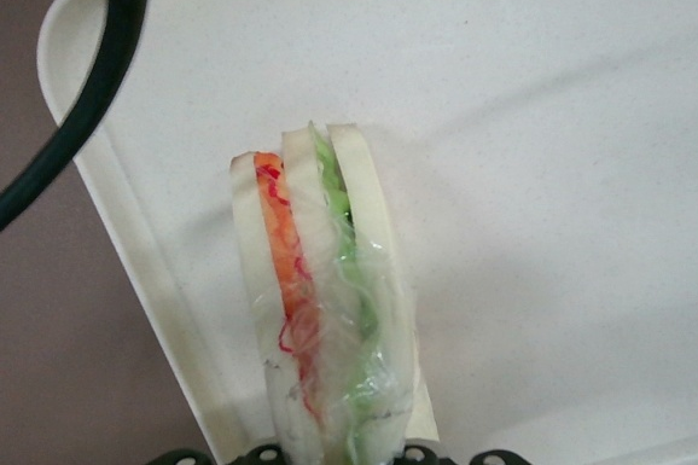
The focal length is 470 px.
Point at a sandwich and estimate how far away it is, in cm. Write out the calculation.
Location: (320, 323)
Opposite edges: (260, 351), (412, 322)
Size in the image = √((412 − 260)² + (351 − 322)²) = 155 px
Physical size ≈ 3.9 cm
Distance from the camera = focal length × physical size / size in the image = 470 × 3.9 / 155 = 11.8 cm
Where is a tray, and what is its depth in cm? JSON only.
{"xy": [580, 190], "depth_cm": 18.0}
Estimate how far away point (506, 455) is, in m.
0.12
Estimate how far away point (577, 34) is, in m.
0.17
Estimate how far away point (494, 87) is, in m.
0.17
